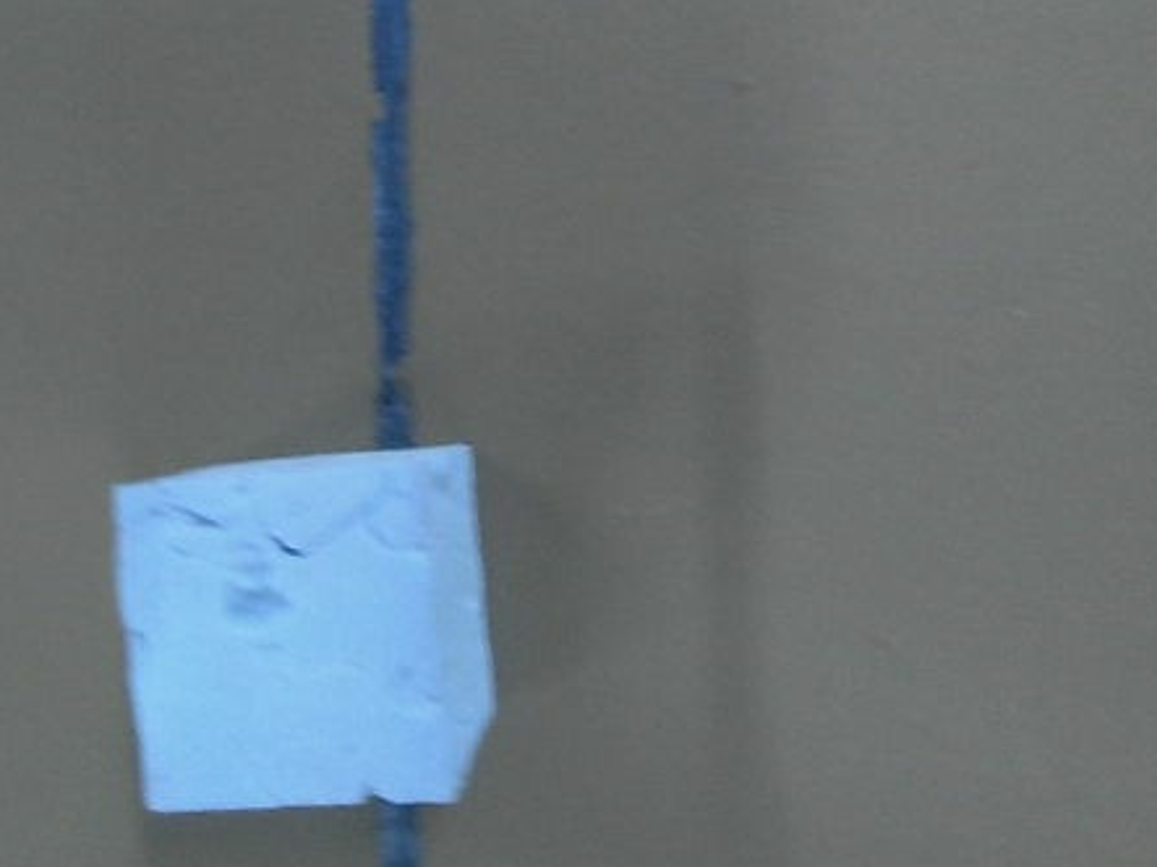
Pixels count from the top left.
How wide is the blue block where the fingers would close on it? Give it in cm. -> 7.4
